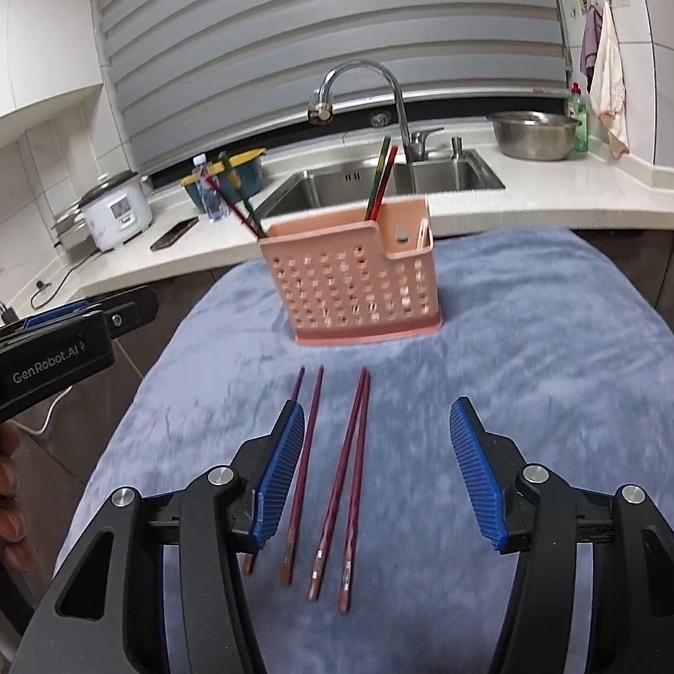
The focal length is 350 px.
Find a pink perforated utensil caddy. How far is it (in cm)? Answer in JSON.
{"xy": [351, 278], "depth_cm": 36.5}
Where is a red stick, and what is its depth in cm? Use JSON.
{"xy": [357, 399], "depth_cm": 33.8}
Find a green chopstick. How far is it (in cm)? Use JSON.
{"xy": [382, 156], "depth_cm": 33.8}
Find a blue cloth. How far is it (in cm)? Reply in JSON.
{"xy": [566, 364], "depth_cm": 31.7}
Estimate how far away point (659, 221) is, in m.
0.493
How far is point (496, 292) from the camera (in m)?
0.431
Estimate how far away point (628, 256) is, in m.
0.568
